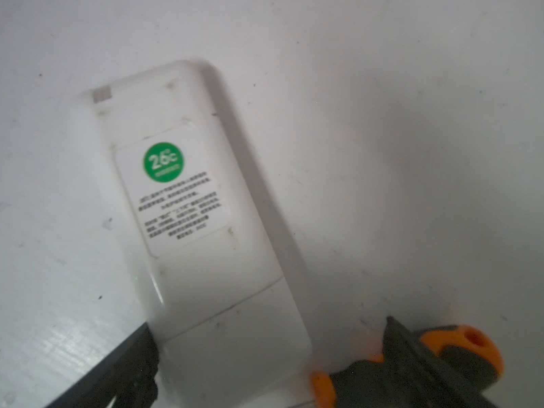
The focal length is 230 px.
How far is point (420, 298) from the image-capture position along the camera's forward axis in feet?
0.378

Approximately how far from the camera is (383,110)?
0.397ft

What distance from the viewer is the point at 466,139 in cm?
12.7

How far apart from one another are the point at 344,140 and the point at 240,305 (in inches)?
3.44

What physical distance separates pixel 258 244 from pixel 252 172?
32mm

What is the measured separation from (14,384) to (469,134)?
9.18 inches

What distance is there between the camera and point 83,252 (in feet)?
0.304

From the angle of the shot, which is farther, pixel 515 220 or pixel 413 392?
pixel 515 220

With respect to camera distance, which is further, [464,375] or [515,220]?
[515,220]

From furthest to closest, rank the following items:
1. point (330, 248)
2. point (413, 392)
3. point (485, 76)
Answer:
point (485, 76), point (330, 248), point (413, 392)

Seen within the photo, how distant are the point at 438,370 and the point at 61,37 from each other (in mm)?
185

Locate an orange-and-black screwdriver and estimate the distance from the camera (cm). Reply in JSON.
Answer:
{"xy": [459, 349], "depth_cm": 9.4}

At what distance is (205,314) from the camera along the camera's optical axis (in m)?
0.087

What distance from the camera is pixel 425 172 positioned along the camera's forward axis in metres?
0.121

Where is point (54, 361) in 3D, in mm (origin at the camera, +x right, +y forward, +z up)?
(-83, 89, -57)

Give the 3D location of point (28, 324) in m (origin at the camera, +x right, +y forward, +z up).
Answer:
(-0.092, 0.088, -0.043)

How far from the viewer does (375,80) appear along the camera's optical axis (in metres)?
0.122

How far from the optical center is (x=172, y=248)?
87 millimetres
